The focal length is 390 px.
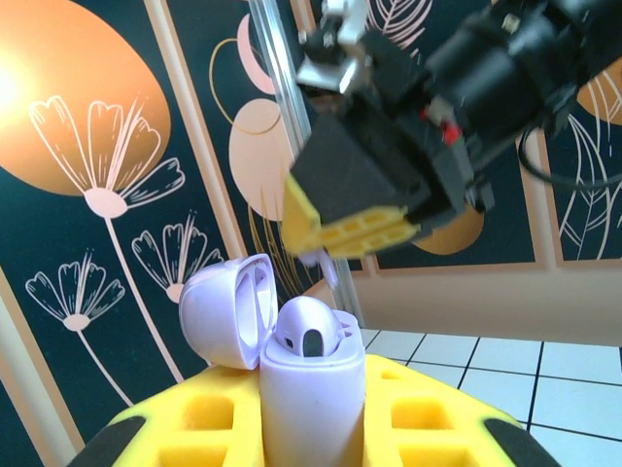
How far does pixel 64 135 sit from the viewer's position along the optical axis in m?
0.489

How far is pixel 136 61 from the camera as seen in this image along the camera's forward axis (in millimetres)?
576

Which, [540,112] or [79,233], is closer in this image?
[540,112]

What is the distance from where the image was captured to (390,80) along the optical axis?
0.150 m

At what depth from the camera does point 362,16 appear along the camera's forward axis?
0.687ft

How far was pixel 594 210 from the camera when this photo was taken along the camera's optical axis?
1.961 ft

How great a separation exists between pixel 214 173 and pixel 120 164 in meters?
0.165

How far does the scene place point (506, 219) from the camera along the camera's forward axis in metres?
0.675

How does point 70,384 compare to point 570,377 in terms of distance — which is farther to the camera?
point 570,377

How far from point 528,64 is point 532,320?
0.673 m

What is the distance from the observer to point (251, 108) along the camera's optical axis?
2.490 ft

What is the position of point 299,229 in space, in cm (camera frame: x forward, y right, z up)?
(18.6, -0.4, 0.3)

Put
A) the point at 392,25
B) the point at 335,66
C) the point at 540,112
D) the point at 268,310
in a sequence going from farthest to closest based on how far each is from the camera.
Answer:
the point at 392,25, the point at 335,66, the point at 540,112, the point at 268,310

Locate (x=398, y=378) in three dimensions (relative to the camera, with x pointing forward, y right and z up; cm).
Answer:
(8.2, 1.9, -3.1)

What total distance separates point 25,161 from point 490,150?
0.509m

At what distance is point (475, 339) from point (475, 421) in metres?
0.696

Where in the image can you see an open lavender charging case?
(311, 399)

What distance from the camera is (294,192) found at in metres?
0.182
